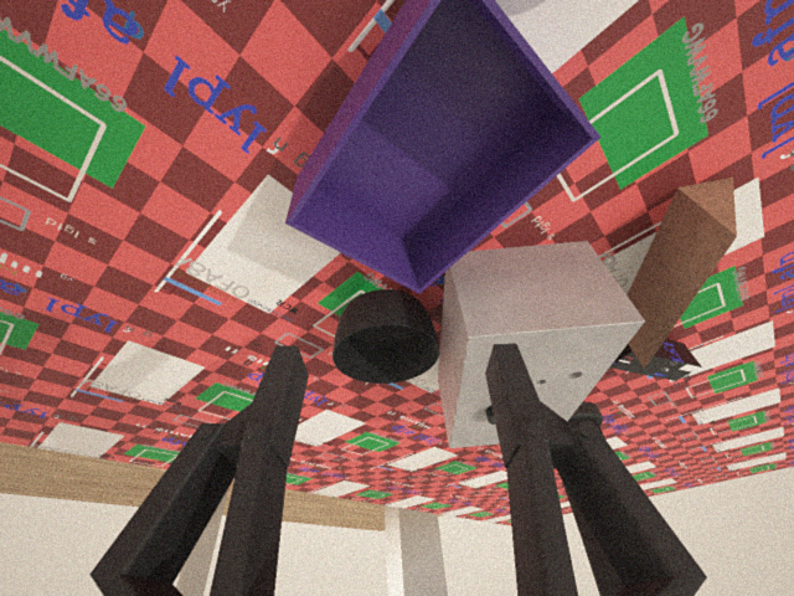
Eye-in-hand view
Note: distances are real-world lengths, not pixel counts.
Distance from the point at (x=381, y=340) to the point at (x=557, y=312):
16.8 centimetres
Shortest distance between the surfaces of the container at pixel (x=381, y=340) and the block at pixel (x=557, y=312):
0.9 centimetres
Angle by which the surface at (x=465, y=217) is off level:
90 deg
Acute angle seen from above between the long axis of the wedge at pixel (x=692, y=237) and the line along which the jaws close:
81 deg
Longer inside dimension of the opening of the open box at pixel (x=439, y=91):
11.8 centimetres
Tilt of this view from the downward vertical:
48 deg
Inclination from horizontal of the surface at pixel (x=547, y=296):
90 deg
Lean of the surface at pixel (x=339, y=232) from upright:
0 deg
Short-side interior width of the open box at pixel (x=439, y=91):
8.7 centimetres
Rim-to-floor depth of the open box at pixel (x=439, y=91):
4.4 centimetres
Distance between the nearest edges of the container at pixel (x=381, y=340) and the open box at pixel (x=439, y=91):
3.9 centimetres
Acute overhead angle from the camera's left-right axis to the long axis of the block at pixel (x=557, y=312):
87 deg
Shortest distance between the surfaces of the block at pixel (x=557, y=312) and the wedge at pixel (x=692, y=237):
5.1 centimetres
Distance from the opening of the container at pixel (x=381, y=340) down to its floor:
3.9 centimetres
